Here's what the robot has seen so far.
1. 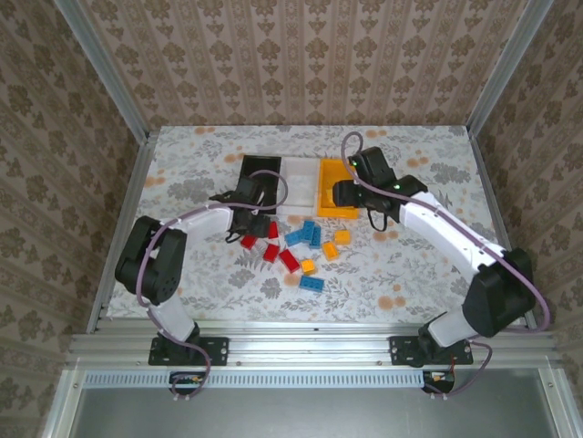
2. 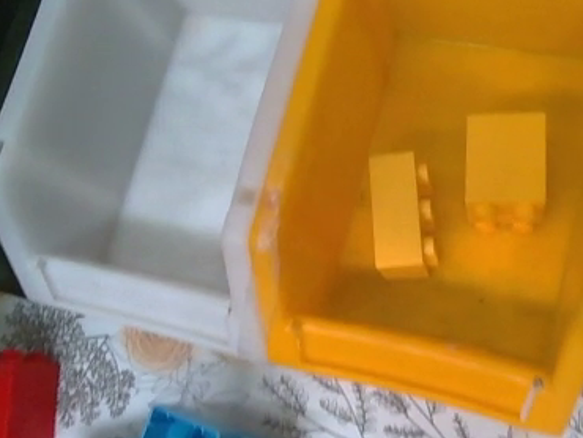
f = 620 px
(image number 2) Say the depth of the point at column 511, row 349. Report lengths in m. Roughly 0.248 meters.
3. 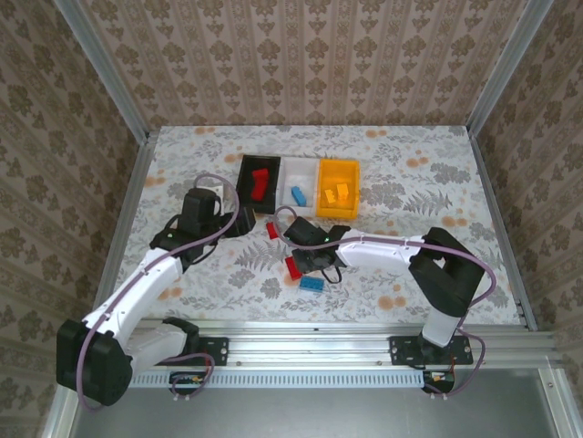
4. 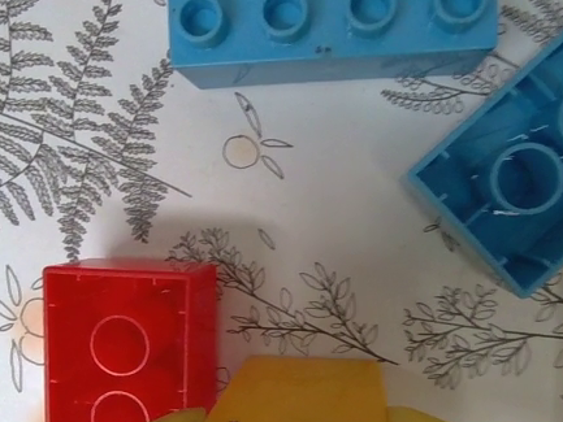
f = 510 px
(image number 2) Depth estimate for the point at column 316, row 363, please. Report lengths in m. 0.242 meters, roughly.
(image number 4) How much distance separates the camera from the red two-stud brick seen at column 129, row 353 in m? The depth is 0.103 meters.
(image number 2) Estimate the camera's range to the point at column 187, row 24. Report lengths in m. Looks like 0.354 meters.
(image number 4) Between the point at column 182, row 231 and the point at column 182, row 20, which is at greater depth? The more distant is the point at column 182, row 231.
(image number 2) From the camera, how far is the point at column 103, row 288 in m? I'd estimate 0.275 meters.
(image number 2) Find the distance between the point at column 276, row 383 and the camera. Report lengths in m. It's 0.280 meters away.
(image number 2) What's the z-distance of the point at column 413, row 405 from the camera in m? It's roughly 0.257 meters from the lens.
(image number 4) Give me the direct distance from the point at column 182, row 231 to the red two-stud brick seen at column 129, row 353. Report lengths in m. 0.033 meters
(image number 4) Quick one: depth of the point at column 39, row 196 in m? It's roughly 0.128 meters from the lens.
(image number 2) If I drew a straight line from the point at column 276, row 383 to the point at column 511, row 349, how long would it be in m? roughly 0.107 meters
